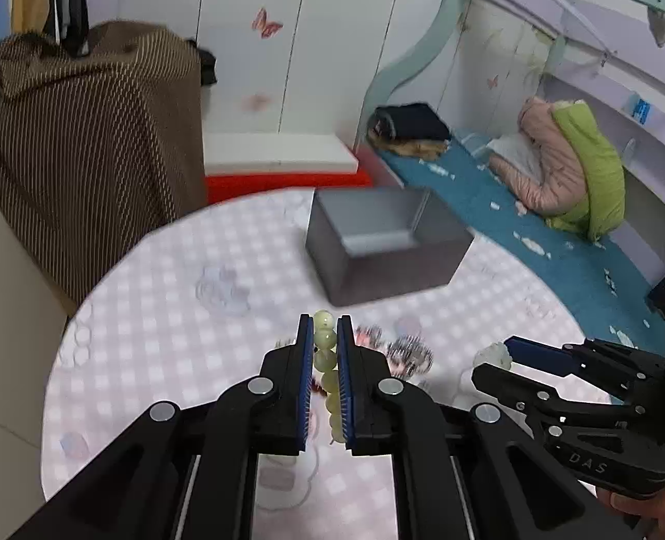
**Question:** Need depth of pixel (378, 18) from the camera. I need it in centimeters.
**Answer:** Somewhere near 103.2 cm.

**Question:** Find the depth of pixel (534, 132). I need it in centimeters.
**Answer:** 112.6 cm.

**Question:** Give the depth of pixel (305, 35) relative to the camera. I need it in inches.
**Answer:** 40.5 in or so.

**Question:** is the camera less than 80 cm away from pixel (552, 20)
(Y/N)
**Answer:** N

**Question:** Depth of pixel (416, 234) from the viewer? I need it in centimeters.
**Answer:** Looks like 38.6 cm.

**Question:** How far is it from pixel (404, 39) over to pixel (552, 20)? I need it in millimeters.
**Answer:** They're about 1047 mm apart.

